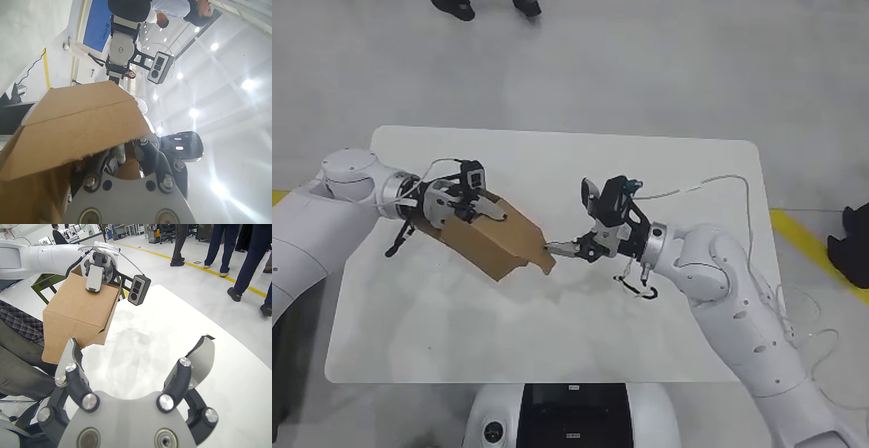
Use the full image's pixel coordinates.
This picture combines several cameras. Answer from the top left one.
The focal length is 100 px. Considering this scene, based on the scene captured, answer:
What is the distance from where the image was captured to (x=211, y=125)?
353.7 cm

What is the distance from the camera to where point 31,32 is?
0.923 ft

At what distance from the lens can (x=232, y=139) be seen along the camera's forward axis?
2.87 metres

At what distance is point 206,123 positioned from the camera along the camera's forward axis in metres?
3.66

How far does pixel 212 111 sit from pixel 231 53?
2000 mm

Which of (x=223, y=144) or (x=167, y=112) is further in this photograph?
(x=167, y=112)

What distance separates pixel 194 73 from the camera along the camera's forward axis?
403.7cm

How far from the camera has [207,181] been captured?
3111mm

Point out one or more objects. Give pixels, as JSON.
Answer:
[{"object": "carton", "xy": [80, 125]}]

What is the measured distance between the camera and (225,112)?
3210mm

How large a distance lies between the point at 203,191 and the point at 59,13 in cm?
484.9

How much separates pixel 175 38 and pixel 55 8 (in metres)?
5.89

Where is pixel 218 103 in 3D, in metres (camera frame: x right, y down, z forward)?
(3.122, -0.371, 3.432)

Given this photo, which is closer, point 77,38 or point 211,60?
point 77,38

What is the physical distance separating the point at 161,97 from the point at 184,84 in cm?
122.6

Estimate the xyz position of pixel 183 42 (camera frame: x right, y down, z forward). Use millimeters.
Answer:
(2415, -3190, 4370)

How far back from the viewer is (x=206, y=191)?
3025 mm

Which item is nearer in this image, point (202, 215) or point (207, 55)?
point (202, 215)
